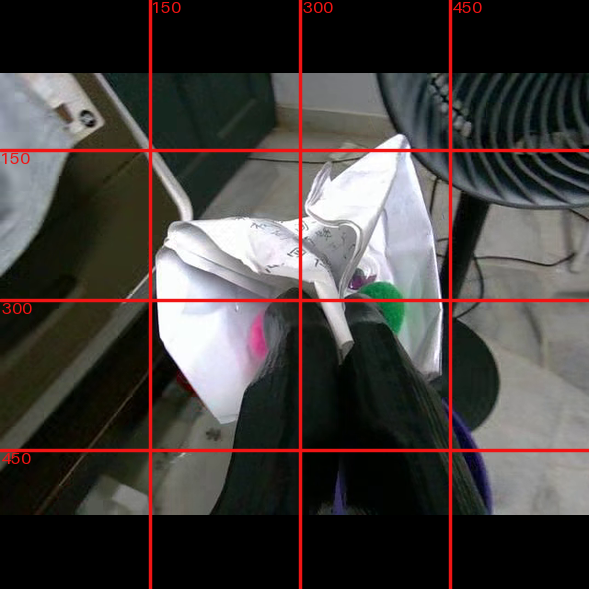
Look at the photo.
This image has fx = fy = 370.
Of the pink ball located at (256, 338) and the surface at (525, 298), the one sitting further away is the surface at (525, 298).
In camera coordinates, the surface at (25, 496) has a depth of 12.7 in.
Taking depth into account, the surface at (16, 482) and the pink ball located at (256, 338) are 12.5 in apart.
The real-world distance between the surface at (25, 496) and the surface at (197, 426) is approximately 19.9 in.
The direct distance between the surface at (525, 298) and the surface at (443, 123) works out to 29.6 in.
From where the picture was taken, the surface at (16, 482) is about 12.2 in away.
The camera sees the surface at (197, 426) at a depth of 32.0 in.
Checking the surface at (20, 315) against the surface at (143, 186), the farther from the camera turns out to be the surface at (143, 186).
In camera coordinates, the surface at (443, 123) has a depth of 10.8 in.
